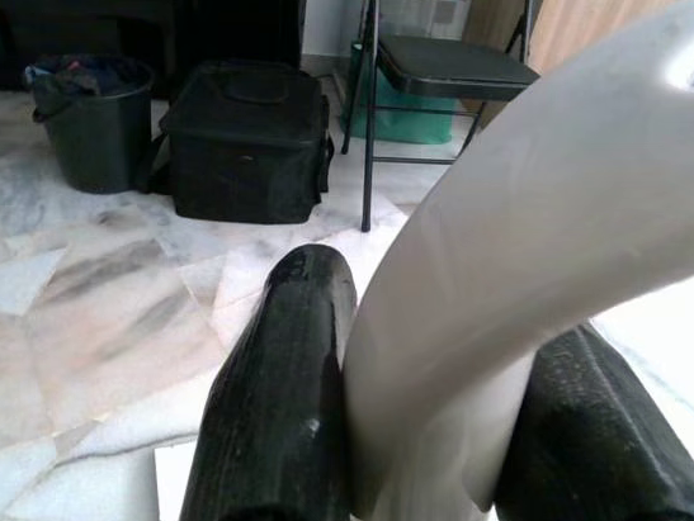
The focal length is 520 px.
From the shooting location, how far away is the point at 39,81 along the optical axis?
3.731 feet

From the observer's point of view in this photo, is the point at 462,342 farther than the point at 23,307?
No

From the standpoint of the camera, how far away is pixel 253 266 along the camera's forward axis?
1.166 meters

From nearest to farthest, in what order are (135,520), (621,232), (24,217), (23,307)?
(621,232)
(135,520)
(23,307)
(24,217)

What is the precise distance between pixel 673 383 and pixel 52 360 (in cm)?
123.7

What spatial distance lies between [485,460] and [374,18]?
131.4 centimetres

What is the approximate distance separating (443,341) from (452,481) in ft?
0.059

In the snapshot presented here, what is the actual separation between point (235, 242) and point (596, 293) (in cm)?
119.4

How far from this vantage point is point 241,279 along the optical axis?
3.699ft

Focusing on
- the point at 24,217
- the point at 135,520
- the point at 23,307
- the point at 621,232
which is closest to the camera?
the point at 621,232

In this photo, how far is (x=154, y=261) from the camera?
1.132 m

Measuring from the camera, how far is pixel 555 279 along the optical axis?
0.221 ft

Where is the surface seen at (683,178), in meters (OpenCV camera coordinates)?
(0.037, -0.009, 0.056)

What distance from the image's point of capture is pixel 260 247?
4.003 feet

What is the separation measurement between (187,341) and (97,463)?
0.267 metres

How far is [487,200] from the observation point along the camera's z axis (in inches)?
2.84

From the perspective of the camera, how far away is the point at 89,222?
120.0cm

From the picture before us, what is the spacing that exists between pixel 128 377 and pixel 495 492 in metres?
0.942

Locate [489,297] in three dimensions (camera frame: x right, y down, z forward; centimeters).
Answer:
(2.0, 0.5, 7.0)

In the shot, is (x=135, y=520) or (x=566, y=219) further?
(x=135, y=520)

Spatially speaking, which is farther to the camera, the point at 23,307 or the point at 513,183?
the point at 23,307

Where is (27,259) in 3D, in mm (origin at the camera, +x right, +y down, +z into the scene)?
(-691, -3, 1077)

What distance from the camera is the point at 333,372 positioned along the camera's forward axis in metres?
0.070
